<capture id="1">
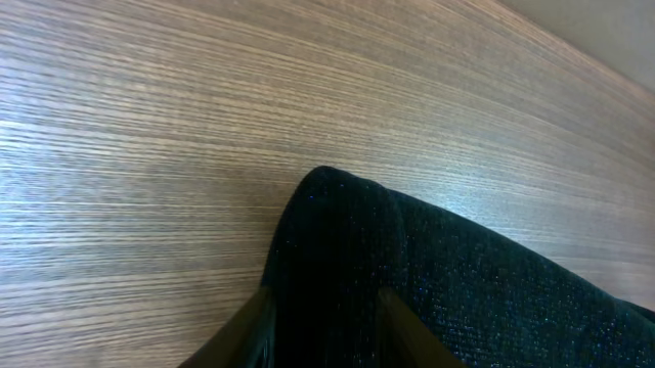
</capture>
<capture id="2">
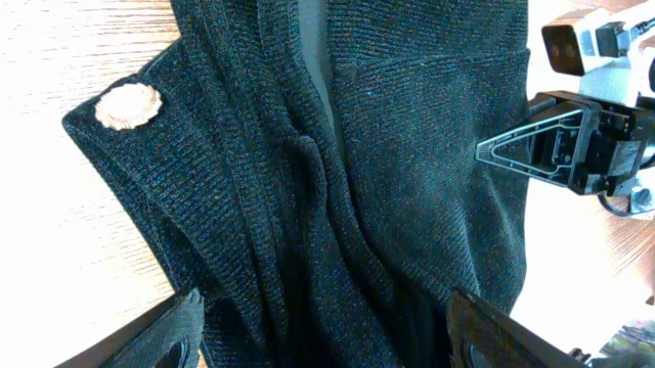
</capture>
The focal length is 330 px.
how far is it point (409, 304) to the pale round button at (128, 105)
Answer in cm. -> about 19.2 cm
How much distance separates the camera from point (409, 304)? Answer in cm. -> about 21.3 cm
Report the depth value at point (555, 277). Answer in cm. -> about 45.4 cm
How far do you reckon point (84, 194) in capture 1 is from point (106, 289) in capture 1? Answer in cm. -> about 4.6 cm
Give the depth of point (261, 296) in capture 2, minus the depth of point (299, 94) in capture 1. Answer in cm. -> -3.6 cm
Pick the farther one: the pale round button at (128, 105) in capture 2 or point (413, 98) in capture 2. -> point (413, 98) in capture 2
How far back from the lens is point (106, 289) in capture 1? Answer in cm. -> about 15.6 cm
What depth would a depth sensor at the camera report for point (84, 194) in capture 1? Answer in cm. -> about 15.4 cm
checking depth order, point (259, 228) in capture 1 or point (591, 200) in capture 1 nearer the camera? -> point (259, 228) in capture 1
